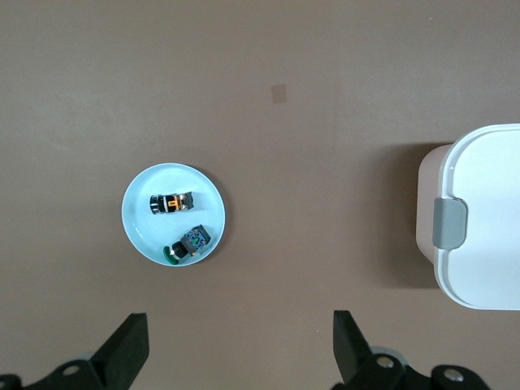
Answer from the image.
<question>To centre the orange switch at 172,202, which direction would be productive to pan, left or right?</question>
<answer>left</answer>
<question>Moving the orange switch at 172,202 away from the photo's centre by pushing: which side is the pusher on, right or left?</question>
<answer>right</answer>
